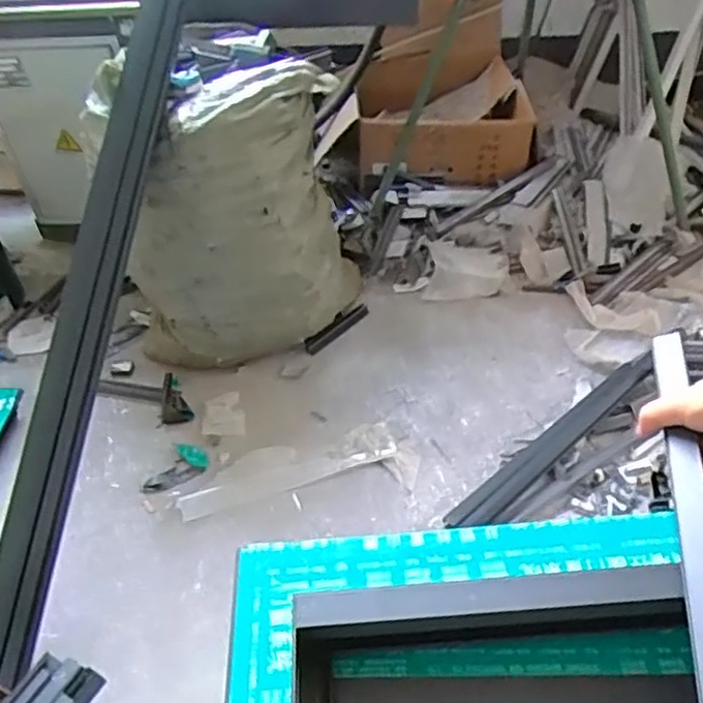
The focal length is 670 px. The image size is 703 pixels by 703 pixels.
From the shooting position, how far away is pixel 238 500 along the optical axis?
1323 millimetres

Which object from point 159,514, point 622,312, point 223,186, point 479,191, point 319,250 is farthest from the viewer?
point 479,191

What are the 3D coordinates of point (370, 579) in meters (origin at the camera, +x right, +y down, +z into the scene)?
(0.014, 0.168, 0.495)

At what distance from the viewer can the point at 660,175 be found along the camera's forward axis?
1.87 metres

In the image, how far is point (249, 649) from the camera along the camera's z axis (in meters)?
0.46

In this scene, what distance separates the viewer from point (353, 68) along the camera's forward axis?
201.9cm

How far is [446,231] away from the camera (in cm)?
190.2

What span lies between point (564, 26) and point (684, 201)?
0.71 m

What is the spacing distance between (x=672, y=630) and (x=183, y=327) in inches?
46.77

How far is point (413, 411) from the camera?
1.52 metres

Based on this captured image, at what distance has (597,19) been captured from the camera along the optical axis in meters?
2.11

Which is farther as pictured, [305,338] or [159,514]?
[305,338]

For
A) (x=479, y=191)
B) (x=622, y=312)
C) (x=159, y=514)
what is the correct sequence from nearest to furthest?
(x=159, y=514)
(x=622, y=312)
(x=479, y=191)

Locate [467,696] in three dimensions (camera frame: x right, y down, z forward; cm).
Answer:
(8.7, 25.7, 49.9)

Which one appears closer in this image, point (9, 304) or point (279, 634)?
point (279, 634)

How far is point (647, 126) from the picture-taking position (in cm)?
183.4

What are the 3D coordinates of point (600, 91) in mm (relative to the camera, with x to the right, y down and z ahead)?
(852, -891, 2296)

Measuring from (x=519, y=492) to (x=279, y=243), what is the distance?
686 millimetres

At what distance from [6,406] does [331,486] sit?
0.74 m

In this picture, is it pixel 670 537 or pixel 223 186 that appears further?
pixel 223 186

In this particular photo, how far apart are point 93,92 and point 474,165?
1.15 m

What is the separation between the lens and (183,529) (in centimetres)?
129.7

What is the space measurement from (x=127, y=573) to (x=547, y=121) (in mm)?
1812
